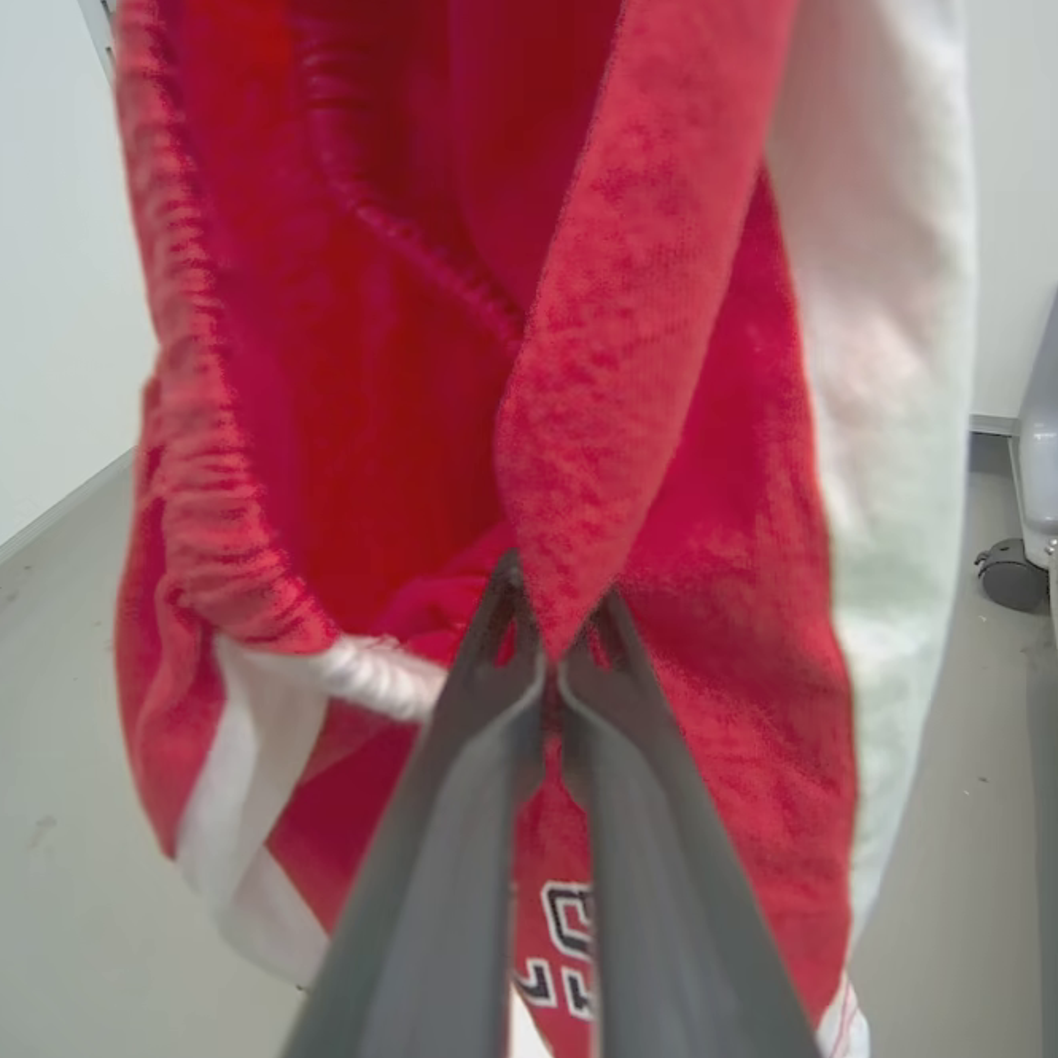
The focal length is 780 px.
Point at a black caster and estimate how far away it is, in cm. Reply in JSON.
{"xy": [1007, 575], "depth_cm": 66.5}
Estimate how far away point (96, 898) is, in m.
0.568
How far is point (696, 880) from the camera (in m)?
0.061
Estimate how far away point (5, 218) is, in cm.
73.1
